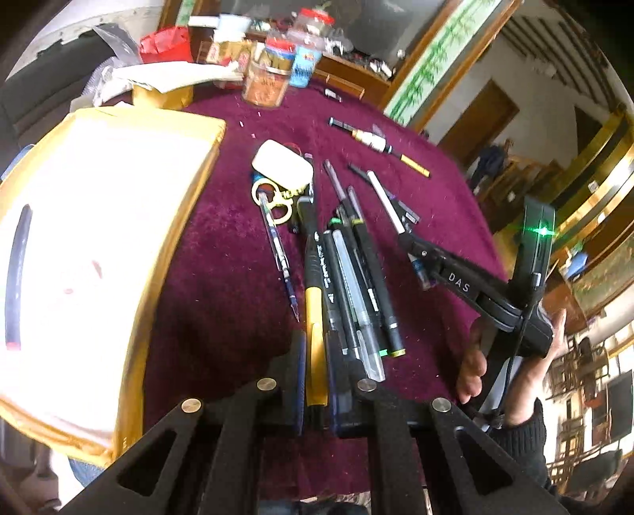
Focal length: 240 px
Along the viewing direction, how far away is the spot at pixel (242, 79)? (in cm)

34.1 centimetres.

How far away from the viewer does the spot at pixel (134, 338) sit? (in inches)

3.8 inches.

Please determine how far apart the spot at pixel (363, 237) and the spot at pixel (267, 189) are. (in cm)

11.5 centimetres.

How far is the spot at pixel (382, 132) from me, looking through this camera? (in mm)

552 millimetres.

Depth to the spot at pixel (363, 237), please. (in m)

0.252 metres.

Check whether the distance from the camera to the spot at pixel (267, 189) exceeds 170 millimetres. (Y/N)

Y.

